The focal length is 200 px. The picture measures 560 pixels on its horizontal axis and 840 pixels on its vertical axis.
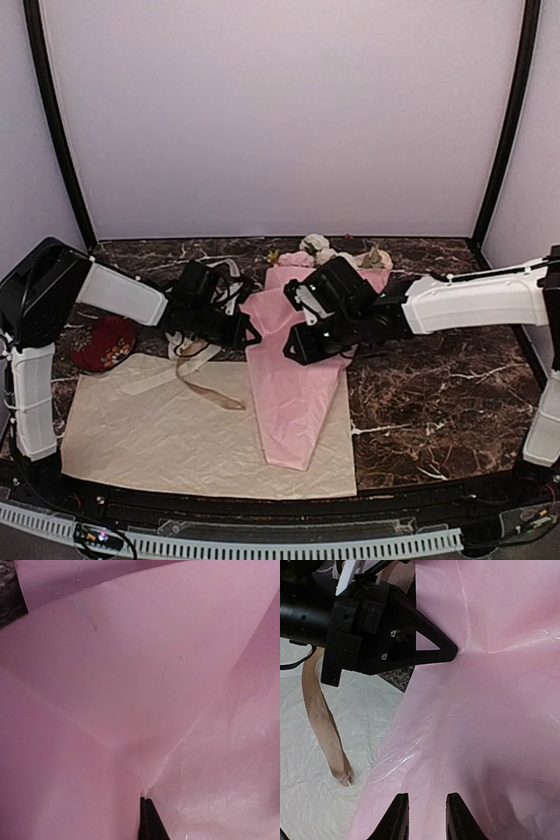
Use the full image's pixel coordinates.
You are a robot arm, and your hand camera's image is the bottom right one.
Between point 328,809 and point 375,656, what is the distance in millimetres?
193

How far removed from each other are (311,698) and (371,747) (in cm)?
10.5

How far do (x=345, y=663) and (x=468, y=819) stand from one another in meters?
0.11

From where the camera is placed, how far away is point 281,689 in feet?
0.91

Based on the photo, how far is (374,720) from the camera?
0.653 feet

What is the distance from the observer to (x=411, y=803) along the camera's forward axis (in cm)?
16.1

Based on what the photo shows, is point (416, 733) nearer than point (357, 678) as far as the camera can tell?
Yes

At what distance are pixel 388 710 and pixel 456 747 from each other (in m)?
0.08

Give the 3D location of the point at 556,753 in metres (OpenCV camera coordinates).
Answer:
(0.095, 0.038, 0.114)

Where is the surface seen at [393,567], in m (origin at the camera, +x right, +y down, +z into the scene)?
(-0.032, -0.149, 0.191)

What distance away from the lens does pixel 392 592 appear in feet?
0.39

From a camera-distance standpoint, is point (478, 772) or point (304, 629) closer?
point (304, 629)

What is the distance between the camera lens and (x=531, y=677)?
13.9 cm

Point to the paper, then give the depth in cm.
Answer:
(525,677), 14.1 cm

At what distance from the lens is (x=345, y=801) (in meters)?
0.20

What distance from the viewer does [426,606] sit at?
0.16m

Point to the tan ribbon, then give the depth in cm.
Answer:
(324, 729), 21.2 cm

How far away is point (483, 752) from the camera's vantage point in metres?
0.14

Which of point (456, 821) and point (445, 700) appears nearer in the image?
point (456, 821)
